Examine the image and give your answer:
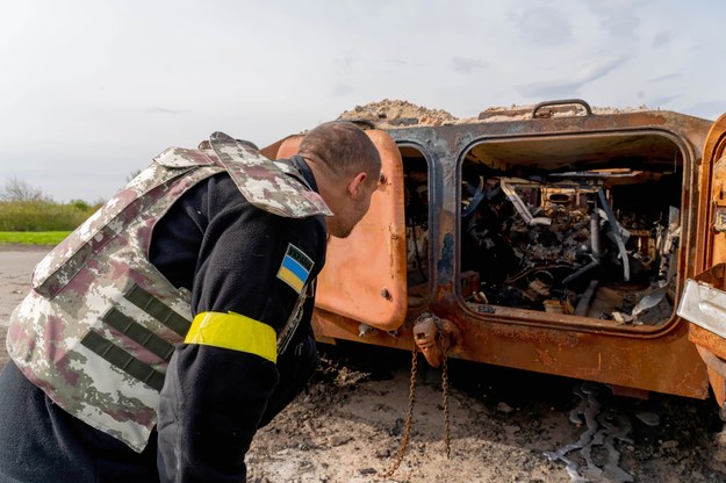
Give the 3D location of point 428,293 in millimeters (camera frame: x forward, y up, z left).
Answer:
(3406, -307, -386)

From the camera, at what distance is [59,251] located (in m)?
1.39

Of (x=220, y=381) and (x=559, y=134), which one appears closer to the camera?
(x=220, y=381)

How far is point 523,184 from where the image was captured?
529cm

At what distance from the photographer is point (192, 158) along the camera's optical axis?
1.38 metres

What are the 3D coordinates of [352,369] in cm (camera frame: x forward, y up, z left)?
(455, -102, 8)

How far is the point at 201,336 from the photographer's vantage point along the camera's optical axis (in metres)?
1.08

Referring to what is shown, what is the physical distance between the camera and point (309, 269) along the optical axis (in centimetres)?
123

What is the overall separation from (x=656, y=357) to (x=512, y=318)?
0.72 meters

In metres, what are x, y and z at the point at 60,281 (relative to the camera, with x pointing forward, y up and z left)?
(1.33, -0.09, 0.70)

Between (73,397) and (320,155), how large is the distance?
2.72ft

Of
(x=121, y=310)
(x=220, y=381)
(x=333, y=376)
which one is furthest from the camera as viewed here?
(x=333, y=376)

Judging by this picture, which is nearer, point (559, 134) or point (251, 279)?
point (251, 279)

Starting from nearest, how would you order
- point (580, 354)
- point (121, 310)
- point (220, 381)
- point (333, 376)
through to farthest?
point (220, 381), point (121, 310), point (580, 354), point (333, 376)

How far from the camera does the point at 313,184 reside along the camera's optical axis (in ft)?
4.81

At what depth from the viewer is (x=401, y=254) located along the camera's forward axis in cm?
306

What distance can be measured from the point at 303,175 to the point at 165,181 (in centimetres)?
33

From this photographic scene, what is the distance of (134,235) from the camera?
1305 mm

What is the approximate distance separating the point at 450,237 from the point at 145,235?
2.21m

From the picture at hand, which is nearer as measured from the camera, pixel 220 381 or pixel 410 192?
pixel 220 381

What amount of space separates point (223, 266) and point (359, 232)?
2.13 meters

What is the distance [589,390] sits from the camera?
157 inches

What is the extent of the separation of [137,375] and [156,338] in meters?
0.10
